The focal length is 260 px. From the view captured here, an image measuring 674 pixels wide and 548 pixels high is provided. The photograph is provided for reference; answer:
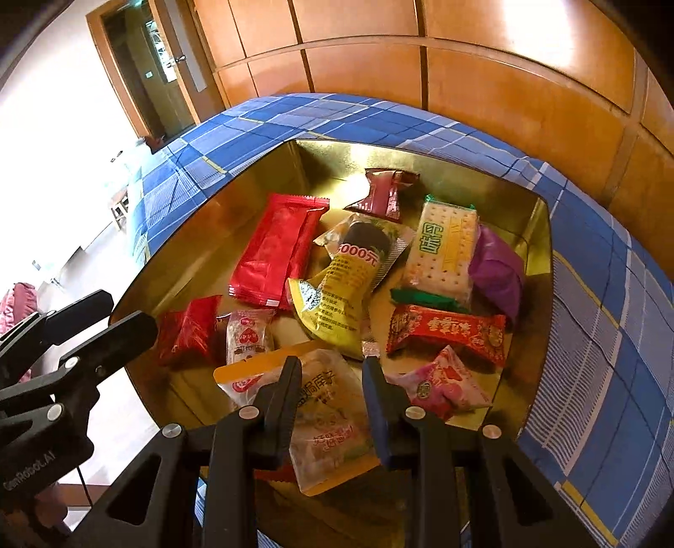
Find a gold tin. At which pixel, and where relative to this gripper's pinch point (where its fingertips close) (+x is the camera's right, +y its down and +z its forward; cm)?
[329,152], offset (-0.4, -18.8, 11.9)

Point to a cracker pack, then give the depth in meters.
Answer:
[447,249], 0.172 meters

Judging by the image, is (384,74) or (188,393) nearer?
(188,393)

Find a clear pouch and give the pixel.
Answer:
[324, 401]

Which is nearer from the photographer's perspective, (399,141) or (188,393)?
(188,393)

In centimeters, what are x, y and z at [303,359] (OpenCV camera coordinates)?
(-1.5, 3.6, 13.9)

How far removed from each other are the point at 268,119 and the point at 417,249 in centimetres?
50.5

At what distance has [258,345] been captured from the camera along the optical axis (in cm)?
15.1

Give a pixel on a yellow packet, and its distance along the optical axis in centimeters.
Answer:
(341, 295), 14.9 centimeters

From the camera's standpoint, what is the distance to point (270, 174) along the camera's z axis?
0.259 metres

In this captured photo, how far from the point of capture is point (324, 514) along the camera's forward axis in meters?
0.110

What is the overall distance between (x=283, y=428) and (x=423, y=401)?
0.075 meters

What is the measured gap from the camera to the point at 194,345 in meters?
0.159

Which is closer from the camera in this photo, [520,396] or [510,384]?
[520,396]

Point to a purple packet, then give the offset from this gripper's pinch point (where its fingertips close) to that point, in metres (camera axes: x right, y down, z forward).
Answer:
(497,266), offset (0.103, -0.054, 0.009)

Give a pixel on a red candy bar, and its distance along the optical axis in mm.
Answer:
(447, 329), 143 mm

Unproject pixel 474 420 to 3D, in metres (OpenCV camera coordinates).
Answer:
(0.085, 0.075, 0.124)

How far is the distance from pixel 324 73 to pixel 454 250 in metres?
0.647

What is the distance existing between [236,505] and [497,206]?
250mm

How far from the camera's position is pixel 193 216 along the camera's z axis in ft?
0.676

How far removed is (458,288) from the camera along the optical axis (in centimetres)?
15.5

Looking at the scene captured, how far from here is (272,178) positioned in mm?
262

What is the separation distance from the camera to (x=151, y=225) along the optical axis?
312mm
